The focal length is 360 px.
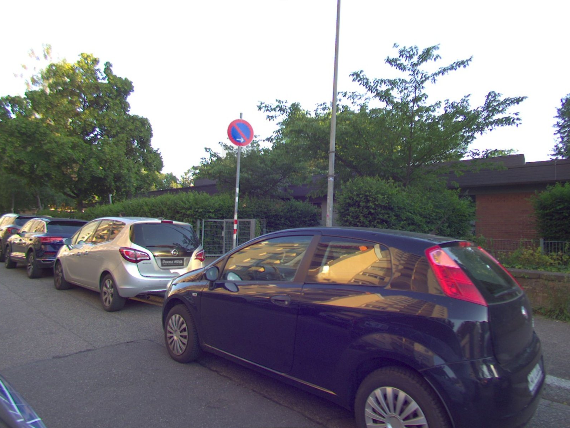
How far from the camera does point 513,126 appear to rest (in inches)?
424

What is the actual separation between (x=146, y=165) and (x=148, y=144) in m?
3.27

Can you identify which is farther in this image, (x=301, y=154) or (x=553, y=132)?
(x=553, y=132)

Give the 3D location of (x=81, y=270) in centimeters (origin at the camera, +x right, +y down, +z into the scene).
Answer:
(-381, 103, 667)

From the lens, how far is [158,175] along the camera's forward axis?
29.7m

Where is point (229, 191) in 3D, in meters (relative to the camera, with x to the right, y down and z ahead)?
(-2.81, -1.12, 18.14)

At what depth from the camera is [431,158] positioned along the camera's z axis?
1084 centimetres

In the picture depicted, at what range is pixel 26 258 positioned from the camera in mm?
9378

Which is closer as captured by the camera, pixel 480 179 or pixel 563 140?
pixel 480 179

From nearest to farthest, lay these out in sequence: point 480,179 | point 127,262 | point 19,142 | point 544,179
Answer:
point 127,262 → point 544,179 → point 480,179 → point 19,142

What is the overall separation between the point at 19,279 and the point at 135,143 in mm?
18608

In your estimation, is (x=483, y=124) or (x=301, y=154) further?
(x=301, y=154)

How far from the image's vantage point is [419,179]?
1177 cm

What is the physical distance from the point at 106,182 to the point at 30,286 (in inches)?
632

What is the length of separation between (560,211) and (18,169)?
99.2ft

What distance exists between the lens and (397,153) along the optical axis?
35.8ft

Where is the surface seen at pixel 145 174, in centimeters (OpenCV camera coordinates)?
(-1065, -292, 2728)

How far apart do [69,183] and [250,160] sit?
21464 millimetres

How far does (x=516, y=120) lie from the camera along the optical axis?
991 centimetres

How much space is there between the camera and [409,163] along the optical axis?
10928 mm

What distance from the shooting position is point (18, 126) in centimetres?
2157

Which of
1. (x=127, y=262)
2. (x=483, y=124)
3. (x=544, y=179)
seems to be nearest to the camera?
(x=127, y=262)

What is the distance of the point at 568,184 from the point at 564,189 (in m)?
0.34
